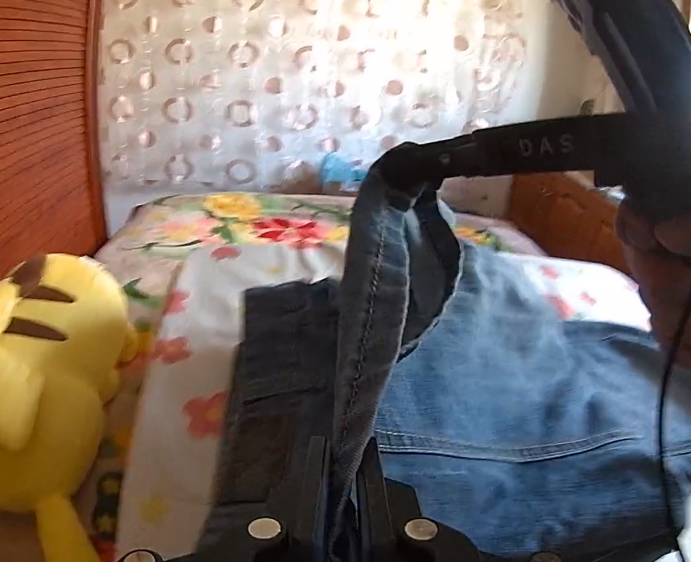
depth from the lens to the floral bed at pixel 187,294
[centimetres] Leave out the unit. 36.8
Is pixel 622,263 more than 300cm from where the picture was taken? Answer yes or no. No.
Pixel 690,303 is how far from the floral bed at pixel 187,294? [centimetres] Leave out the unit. 37.8
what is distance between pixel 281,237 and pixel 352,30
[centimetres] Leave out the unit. 130.4
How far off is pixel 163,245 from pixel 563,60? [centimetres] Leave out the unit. 237.7
